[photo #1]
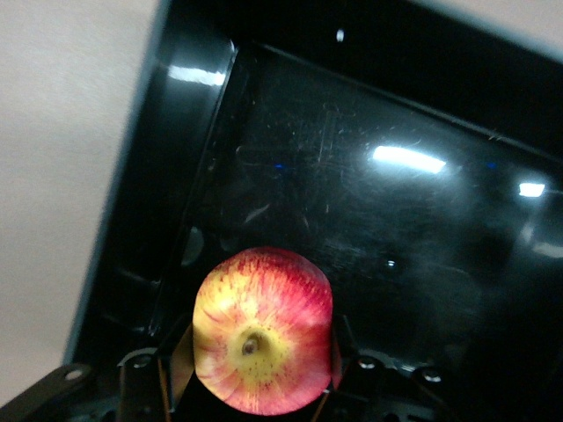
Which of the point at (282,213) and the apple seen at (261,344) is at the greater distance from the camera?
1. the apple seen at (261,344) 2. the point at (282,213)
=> 2. the point at (282,213)
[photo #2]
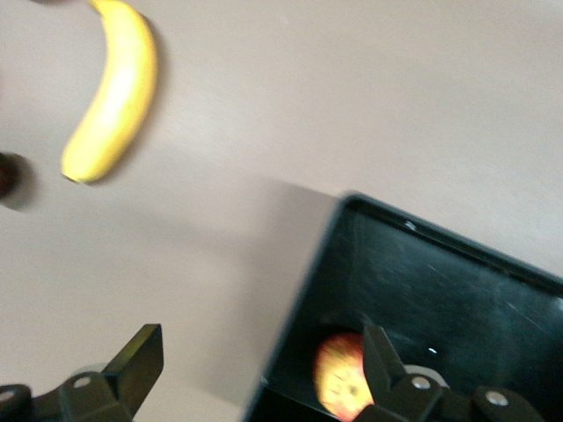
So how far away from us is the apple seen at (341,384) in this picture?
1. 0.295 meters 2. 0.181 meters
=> 1. 0.295 meters
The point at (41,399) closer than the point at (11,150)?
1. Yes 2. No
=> 1. Yes
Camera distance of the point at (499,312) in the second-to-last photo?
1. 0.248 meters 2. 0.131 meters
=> 1. 0.248 meters
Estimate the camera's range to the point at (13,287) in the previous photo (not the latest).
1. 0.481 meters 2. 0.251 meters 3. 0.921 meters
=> 2. 0.251 meters
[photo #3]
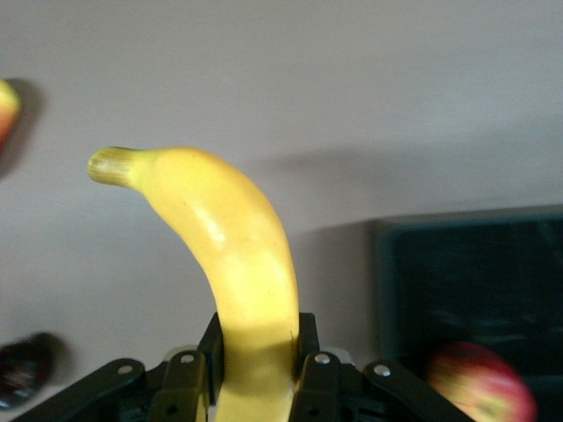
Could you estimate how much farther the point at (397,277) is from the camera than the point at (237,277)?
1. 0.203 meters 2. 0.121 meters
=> 1. 0.203 meters
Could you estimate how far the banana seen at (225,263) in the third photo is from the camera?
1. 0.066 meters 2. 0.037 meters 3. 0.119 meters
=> 3. 0.119 meters
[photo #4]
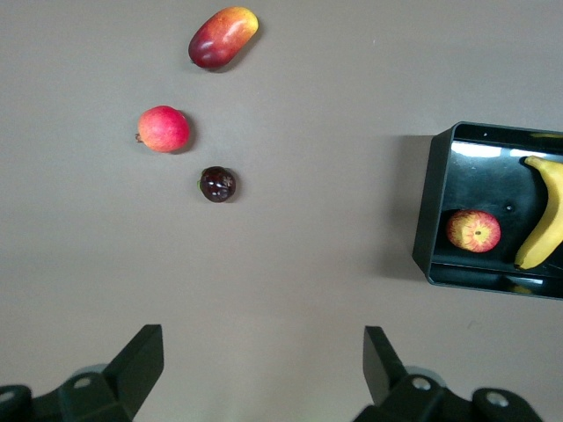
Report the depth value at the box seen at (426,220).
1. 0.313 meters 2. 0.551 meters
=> 2. 0.551 meters
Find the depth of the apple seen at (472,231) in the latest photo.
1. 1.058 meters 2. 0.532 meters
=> 2. 0.532 meters
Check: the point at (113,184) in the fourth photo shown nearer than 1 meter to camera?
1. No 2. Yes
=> 2. Yes
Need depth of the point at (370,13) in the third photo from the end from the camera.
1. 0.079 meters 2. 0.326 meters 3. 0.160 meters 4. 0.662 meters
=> 2. 0.326 meters
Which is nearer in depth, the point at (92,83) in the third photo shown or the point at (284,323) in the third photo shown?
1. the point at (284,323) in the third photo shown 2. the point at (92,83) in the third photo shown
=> 1. the point at (284,323) in the third photo shown
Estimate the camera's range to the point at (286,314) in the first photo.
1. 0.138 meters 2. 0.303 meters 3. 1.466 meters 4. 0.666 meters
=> 1. 0.138 meters
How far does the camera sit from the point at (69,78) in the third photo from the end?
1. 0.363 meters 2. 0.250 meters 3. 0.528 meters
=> 1. 0.363 meters
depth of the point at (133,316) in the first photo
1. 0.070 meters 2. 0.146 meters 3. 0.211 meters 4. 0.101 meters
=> 3. 0.211 meters
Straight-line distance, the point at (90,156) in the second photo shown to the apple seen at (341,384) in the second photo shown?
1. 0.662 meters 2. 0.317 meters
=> 2. 0.317 meters
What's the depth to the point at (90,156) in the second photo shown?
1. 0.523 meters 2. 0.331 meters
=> 2. 0.331 meters
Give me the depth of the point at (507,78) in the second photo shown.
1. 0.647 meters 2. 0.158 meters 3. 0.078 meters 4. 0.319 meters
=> 4. 0.319 meters
